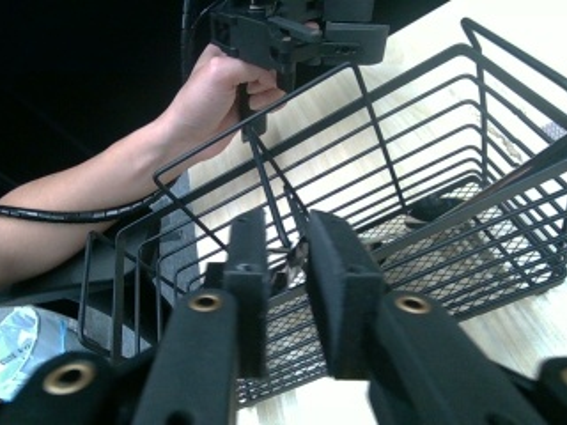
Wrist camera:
Nearer to camera: the spot at pixel (293, 78), or the spot at pixel (408, 119)? Pretty sure it's the spot at pixel (293, 78).
For the log: distance between the spot at pixel (351, 335) and the spot at pixel (543, 282)? Roughly 17.3 cm in a straight line.
depth from camera for the spot at pixel (291, 408) Close to 25.0 cm.
which is nearer, the spot at pixel (351, 335) or the spot at pixel (174, 360) It looks like the spot at pixel (174, 360) is nearer.
I want to know how far the spot at pixel (194, 23) is from the camera. The spot at pixel (194, 23) sits about 29.3 cm away.
How far apart are the spot at pixel (291, 408) and the spot at pixel (194, 23) in real space, point to point? About 28.6 cm.
